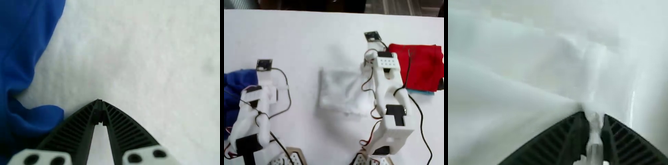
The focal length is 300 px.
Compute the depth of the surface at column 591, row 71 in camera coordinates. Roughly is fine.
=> 14 cm
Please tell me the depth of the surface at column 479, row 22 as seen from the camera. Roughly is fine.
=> 15 cm
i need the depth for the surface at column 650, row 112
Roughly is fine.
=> 15 cm
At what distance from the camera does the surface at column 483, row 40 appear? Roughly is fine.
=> 15 cm
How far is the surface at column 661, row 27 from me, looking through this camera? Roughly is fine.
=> 14 cm
